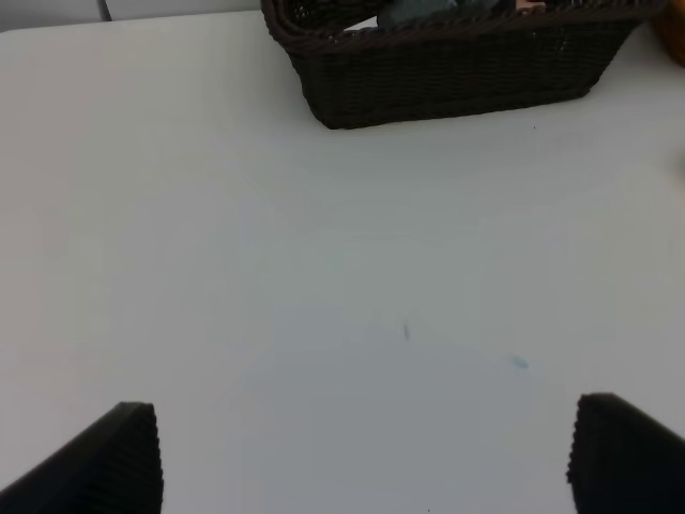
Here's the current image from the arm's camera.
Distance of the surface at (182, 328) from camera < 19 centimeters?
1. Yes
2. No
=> 2. No
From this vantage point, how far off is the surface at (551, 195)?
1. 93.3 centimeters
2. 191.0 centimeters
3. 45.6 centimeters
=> 3. 45.6 centimeters
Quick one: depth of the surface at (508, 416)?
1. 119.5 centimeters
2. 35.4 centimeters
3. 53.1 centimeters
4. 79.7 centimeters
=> 2. 35.4 centimeters
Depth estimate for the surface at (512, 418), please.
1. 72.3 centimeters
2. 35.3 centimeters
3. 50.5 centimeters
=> 2. 35.3 centimeters
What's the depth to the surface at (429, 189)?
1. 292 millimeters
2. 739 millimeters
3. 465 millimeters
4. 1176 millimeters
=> 3. 465 millimeters
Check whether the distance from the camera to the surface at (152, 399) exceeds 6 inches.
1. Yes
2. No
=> 1. Yes
